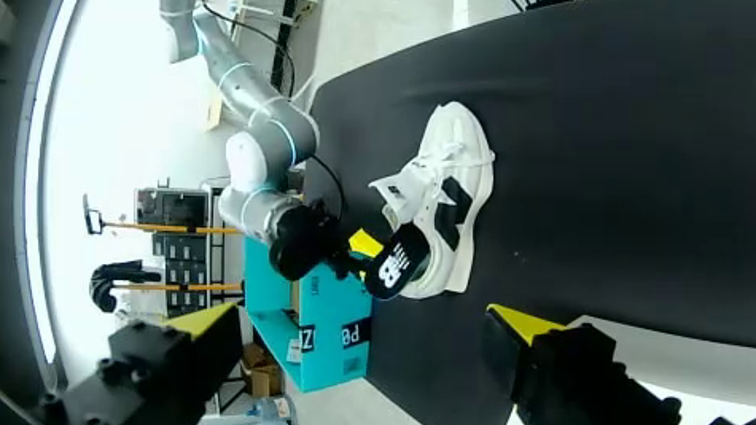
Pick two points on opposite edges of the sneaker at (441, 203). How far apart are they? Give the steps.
Physical size ~ 22.9 cm
Edges: (422, 139), (466, 287)
Size in pixels = sqrt((466 - 422)**2 + (287 - 139)**2) = 154 px
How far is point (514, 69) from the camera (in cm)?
42.0
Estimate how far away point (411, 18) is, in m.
1.751
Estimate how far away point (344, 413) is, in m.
2.087
